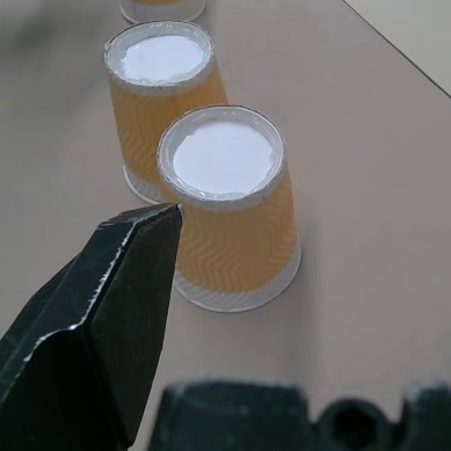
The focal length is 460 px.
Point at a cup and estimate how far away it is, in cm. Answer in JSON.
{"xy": [222, 154], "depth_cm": 19.2}
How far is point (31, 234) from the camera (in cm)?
25.5
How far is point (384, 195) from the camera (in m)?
0.287
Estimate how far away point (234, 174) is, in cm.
18.6
